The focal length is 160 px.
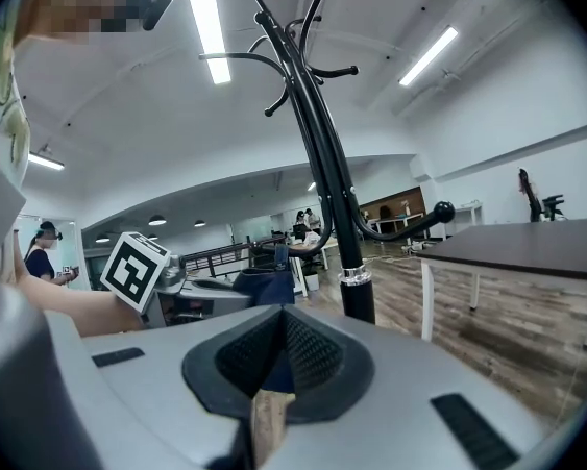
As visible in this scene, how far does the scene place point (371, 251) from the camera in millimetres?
3880

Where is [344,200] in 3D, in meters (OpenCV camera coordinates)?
(0.074, -0.049, 0.219)

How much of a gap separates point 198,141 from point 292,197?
2716 mm

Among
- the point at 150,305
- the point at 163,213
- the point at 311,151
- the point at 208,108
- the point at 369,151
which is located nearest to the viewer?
the point at 150,305

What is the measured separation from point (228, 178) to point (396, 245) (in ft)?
13.754

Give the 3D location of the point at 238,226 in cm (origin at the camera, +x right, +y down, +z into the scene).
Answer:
(-145.2, -21.7, 397.1)

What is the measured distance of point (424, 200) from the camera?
300.8cm

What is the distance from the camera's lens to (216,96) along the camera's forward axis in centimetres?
189.3

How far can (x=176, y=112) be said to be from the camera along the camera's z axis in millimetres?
1805

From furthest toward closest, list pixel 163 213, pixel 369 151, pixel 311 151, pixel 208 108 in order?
pixel 163 213 > pixel 369 151 > pixel 208 108 > pixel 311 151

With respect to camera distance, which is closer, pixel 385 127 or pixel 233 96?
pixel 233 96

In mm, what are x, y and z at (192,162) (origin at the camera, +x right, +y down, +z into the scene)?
(-1595, -1160, 2064)

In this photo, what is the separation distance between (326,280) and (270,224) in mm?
2136

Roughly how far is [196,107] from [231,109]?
620 millimetres

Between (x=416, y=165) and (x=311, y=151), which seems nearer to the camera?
(x=311, y=151)

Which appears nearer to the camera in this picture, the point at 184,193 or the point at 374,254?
the point at 184,193

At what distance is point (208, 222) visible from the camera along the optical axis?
12.465 ft

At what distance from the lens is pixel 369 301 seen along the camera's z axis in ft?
0.743

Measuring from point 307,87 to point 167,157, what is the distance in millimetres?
2896

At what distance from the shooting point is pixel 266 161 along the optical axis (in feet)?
7.671

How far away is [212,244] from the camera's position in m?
3.861

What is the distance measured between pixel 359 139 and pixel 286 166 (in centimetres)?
151.5

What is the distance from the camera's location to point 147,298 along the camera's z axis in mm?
118
